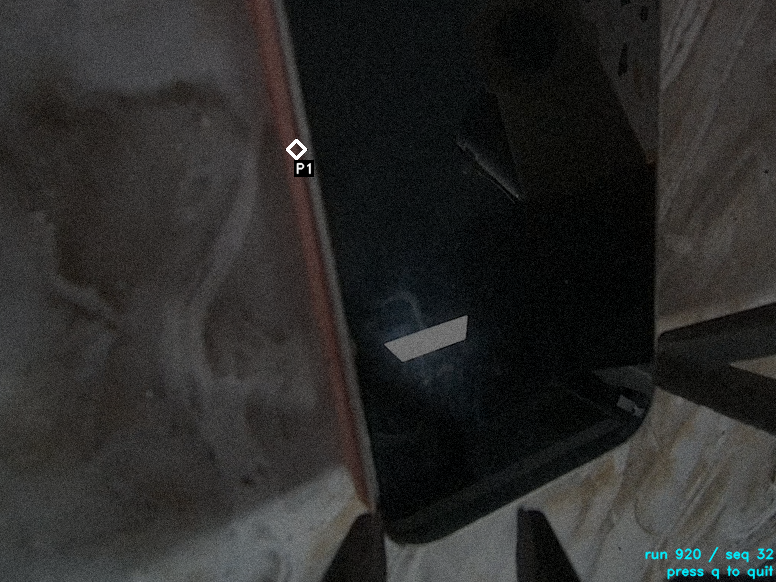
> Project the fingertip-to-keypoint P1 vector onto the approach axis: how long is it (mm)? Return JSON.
{"answer_mm": 19}
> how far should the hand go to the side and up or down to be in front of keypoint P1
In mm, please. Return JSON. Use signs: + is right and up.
{"right_mm": -24, "up_mm": 65}
